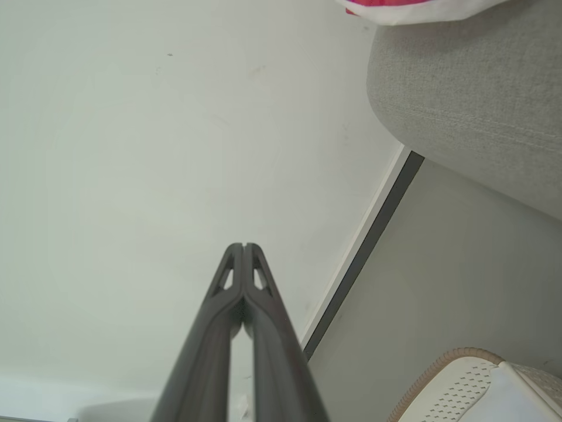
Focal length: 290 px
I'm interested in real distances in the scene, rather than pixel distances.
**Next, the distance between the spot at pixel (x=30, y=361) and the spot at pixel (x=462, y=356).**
around 110.3 centimeters

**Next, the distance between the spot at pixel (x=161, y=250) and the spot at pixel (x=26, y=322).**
around 46.5 centimeters

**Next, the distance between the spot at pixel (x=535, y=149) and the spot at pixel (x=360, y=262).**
around 64.5 centimeters

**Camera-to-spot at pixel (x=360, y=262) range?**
around 80.8 centimeters

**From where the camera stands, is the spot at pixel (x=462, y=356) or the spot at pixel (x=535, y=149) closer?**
the spot at pixel (x=535, y=149)

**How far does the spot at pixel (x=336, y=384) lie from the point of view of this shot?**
around 80.4 centimeters

